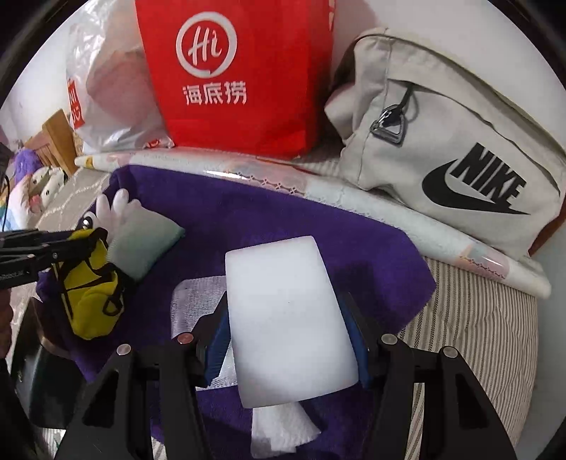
The distance of the spot at pixel <292, 152> from the white foam sponge block at <287, 311> is about 20.7 centimeters.
The distance of the purple towel at <283, 219> from the grey Nike bag at <442, 149> is about 15.9 centimeters.
The distance of the spot at pixel <220, 234> from the spot at pixel <166, 87> is about 22.6 centimeters.
The distance of the white cloth at <279, 428> from the red paper bag at <234, 71> is about 31.3 centimeters.
The distance of the spot at pixel <258, 197> from the spot at pixel <386, 150> is about 12.6 centimeters.
The distance of the spot at pixel <200, 84> from the spot at pixel <108, 197> is about 17.8 centimeters.
The distance from the camera to the red paper bag at <234, 71> exceeds that to the grey Nike bag at <442, 149> by 3.1 centimeters.
Measured from the camera, the purple towel at <283, 219> sits behind the white foam sponge block at <287, 311> by 8.4 centimeters.
